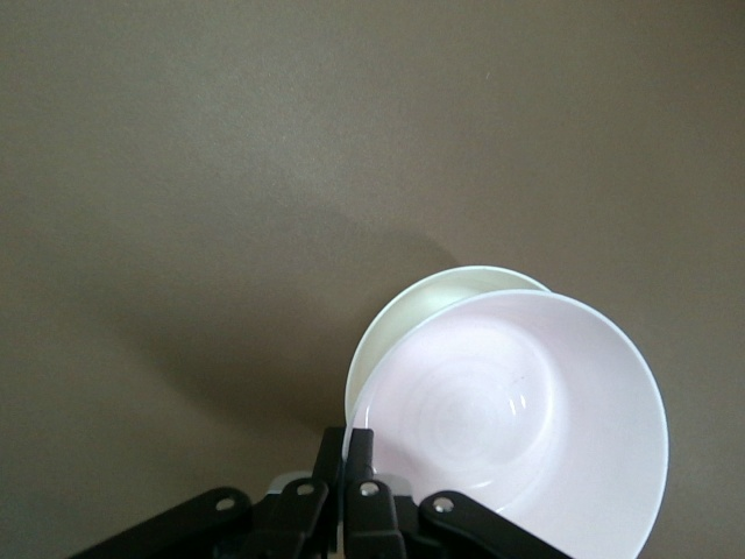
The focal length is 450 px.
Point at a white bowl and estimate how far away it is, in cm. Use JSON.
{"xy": [516, 401], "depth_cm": 20.3}
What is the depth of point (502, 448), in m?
0.205
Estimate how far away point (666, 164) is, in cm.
24.9
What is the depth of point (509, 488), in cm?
20.2
